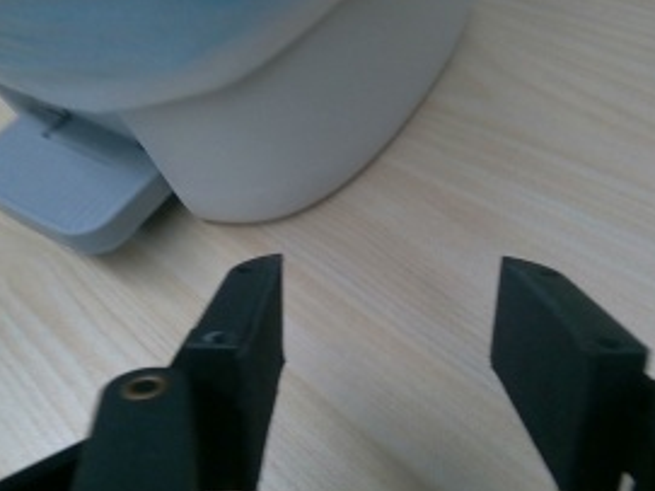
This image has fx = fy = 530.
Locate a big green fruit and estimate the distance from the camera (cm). no big green fruit in view
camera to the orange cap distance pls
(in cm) not in view
